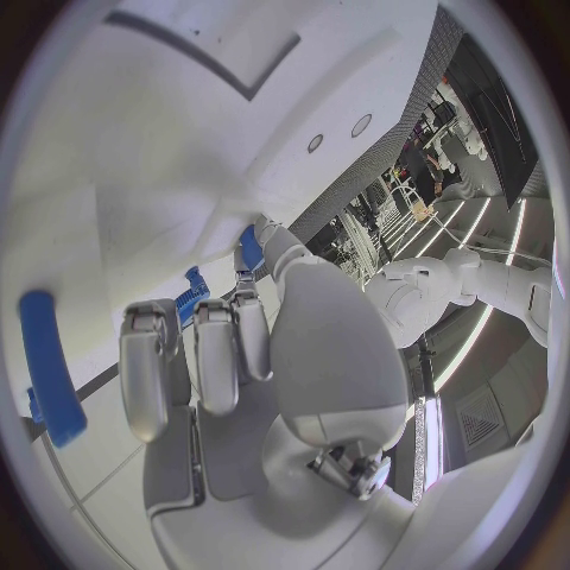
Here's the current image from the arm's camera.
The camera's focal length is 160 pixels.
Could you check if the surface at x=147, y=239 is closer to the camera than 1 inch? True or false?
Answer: False
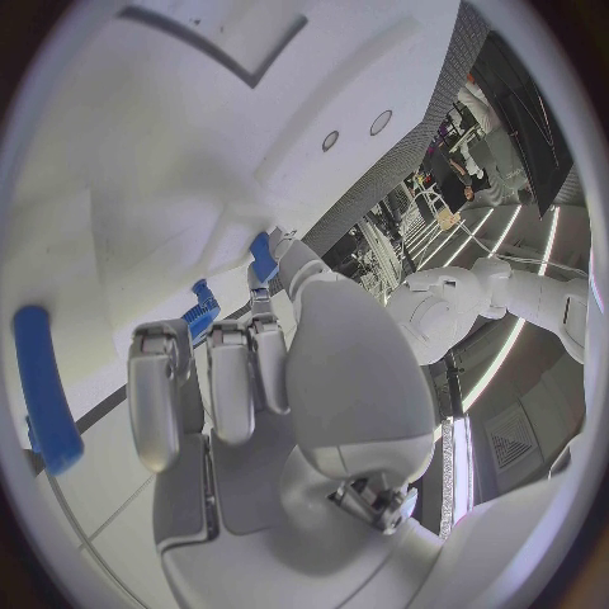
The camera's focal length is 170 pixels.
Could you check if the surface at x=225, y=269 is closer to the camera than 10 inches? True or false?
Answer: True
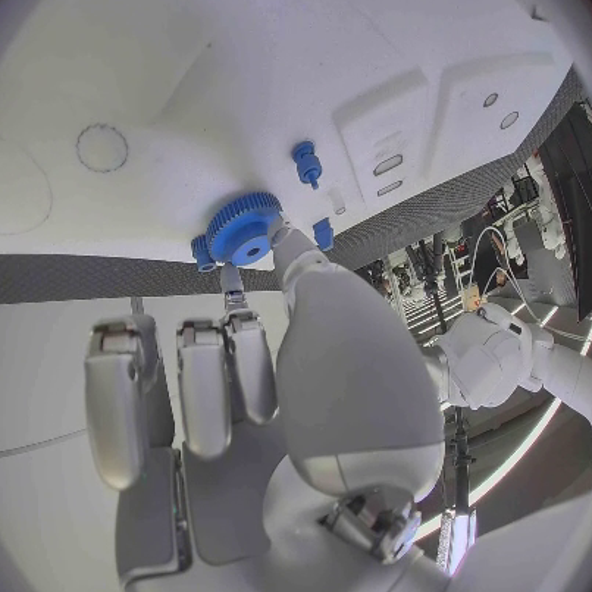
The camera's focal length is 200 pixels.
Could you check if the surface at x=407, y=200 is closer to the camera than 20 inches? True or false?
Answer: True
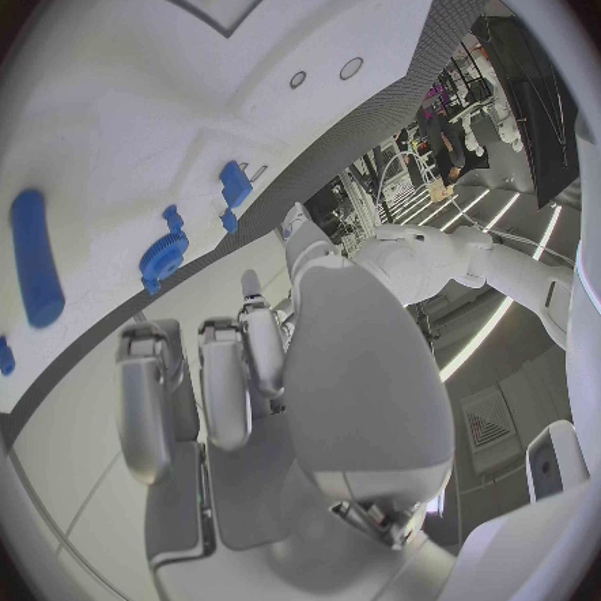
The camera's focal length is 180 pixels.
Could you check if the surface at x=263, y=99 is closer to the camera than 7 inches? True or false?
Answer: True
